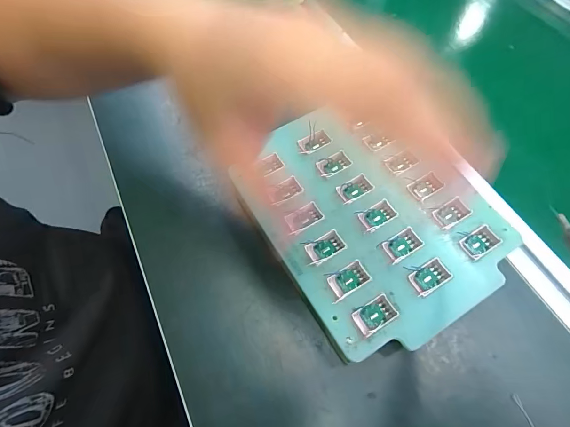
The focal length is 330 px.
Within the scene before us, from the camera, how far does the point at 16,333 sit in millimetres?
200

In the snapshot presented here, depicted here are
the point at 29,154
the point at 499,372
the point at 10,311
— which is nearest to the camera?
the point at 10,311

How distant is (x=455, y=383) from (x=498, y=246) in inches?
4.72

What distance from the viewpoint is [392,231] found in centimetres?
27.5

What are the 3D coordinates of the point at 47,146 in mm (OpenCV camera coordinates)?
(-544, -155, 748)

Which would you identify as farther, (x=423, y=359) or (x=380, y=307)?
(x=423, y=359)

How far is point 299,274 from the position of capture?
0.261 m

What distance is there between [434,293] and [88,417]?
0.860ft

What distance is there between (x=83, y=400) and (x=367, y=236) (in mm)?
238

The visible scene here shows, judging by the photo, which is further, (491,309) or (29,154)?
(29,154)

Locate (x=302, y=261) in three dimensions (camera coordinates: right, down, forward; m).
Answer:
(0.014, 0.039, 0.265)

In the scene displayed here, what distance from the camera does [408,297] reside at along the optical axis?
0.821 feet

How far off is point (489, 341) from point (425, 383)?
0.068 metres

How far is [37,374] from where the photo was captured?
201 millimetres

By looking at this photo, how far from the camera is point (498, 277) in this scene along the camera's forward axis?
0.255 m

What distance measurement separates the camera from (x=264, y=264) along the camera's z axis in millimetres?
418

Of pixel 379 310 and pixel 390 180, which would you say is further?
pixel 390 180

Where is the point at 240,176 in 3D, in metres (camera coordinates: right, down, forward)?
(-0.041, -0.034, 0.303)

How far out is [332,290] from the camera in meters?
0.254

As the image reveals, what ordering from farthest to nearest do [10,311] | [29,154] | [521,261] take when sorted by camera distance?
[29,154] → [521,261] → [10,311]

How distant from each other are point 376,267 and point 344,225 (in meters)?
0.043

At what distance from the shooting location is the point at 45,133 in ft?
2.438

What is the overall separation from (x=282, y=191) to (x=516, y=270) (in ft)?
0.702
